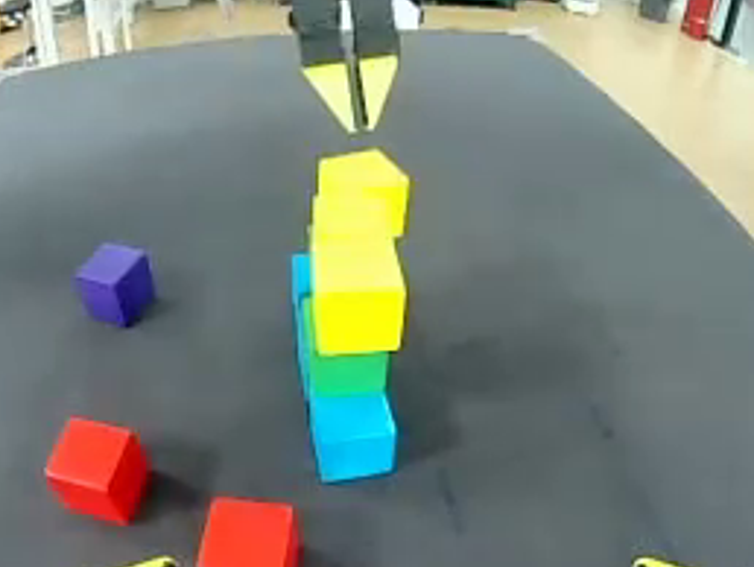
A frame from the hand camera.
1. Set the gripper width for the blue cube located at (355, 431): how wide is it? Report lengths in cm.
I'd put it at 3.2 centimeters.
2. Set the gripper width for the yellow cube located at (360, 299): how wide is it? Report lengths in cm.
I'd put it at 3.0 centimeters.
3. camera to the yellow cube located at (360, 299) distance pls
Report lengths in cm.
Around 20.6 centimeters.
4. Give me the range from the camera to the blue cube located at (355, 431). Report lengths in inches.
About 9.4 inches from the camera.
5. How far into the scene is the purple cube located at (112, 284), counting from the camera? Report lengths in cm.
About 28.2 centimeters.
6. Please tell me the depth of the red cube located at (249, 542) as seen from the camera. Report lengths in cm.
Around 19.8 centimeters.
